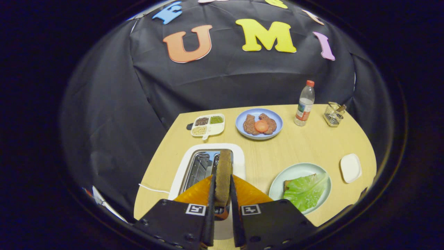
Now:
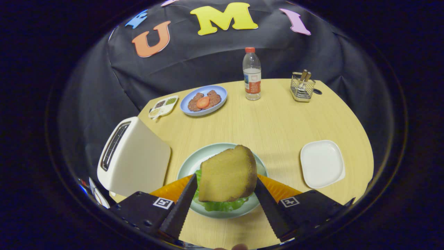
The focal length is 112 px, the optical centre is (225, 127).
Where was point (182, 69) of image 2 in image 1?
[221, 84]
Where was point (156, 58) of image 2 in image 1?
[192, 66]
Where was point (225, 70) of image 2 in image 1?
[264, 91]
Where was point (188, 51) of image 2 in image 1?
[231, 66]
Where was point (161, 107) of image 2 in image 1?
[207, 126]
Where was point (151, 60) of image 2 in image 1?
[186, 67]
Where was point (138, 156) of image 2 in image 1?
hidden
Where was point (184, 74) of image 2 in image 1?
[223, 91]
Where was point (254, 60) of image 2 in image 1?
[311, 92]
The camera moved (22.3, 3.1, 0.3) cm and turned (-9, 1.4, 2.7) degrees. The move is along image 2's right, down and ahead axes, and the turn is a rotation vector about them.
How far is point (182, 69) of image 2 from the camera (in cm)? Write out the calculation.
Same point in image 1: (221, 84)
Lens distortion: too large to triangulate
Depth by eye ≈ 58.8 cm
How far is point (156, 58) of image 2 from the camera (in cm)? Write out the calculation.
Same point in image 1: (192, 66)
Lens distortion: too large to triangulate
Depth by eye ≈ 48.9 cm
